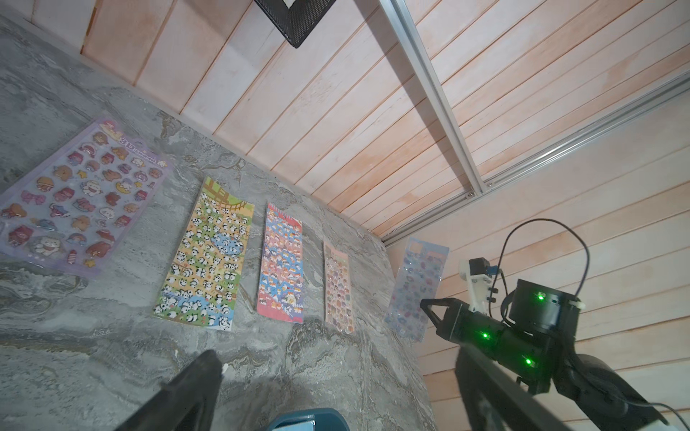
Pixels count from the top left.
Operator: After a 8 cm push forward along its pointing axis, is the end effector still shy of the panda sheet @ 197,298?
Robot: yep
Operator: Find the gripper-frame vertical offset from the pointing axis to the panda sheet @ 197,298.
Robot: down 14.1 cm
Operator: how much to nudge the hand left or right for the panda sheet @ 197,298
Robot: left 18.6 cm
